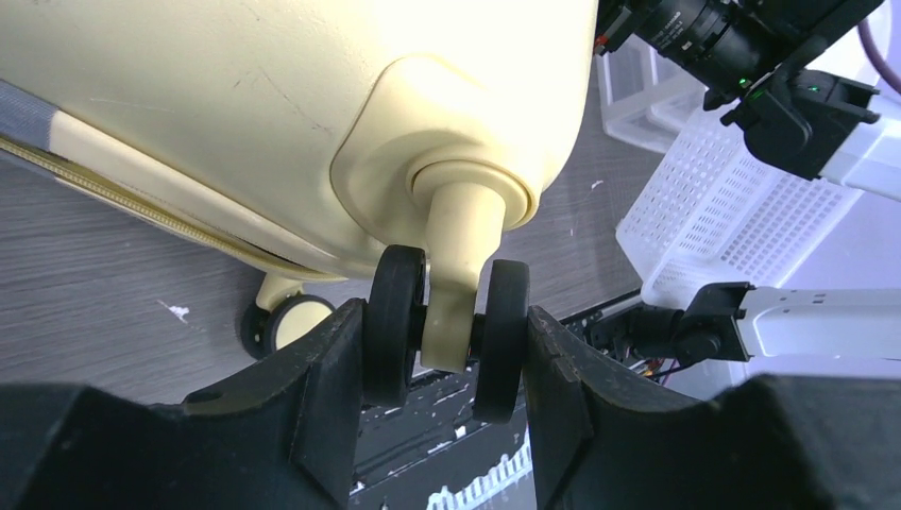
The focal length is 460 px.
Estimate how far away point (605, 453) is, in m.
0.069
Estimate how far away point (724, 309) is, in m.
0.489
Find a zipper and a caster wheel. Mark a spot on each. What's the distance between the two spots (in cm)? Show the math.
Zipper: pixel (73, 174), depth ≈ 14.8 cm
Caster wheel: pixel (502, 356), depth ≈ 12.6 cm
Offset across the image ≈ 14.7 cm
Depth offset = 14.8 − 12.6 = 2.2 cm
Straight-line distance = √(offset across the image² + depth offset²) = √(14.7² + 2.2²) = 14.9 cm
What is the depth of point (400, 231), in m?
0.167
